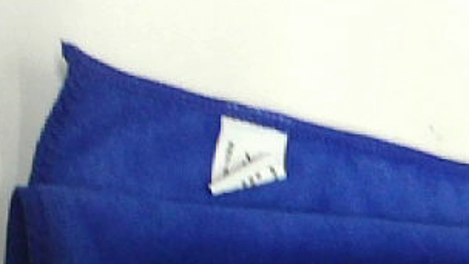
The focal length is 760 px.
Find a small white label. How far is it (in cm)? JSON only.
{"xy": [252, 150], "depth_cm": 25.6}
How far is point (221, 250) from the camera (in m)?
0.24
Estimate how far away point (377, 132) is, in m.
0.29
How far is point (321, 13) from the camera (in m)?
0.29
